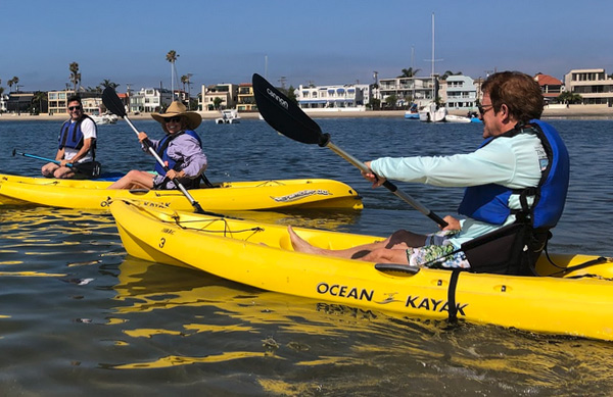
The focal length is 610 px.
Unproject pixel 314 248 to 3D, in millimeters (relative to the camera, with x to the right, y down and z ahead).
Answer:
(62, 403, 4887)

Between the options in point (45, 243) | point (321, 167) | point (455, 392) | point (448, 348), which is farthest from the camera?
point (321, 167)

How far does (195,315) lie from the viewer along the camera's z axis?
4281 mm

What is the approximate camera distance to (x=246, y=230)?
225 inches

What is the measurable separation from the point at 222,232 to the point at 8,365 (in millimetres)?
2624

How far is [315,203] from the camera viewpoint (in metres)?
8.84

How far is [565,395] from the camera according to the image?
3148mm

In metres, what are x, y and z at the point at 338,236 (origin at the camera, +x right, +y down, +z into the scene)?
(0.28, 0.33, 5.38)

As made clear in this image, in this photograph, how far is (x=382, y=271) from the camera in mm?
4258

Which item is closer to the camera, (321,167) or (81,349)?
(81,349)

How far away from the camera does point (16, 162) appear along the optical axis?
53.4 feet

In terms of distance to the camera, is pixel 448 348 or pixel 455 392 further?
pixel 448 348

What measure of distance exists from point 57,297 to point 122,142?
1060 inches

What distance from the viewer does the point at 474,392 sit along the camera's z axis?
10.4 ft

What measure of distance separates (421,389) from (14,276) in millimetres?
3659

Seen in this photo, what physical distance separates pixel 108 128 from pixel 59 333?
60659 mm

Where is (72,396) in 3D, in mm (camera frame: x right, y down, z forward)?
(-1209, 1022, 3131)

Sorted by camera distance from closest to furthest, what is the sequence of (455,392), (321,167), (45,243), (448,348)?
(455,392) → (448,348) → (45,243) → (321,167)

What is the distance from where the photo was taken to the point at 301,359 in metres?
3.56

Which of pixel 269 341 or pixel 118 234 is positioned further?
pixel 118 234

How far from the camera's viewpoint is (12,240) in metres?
6.54

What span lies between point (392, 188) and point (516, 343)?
4.51 feet

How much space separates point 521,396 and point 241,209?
5.83 metres
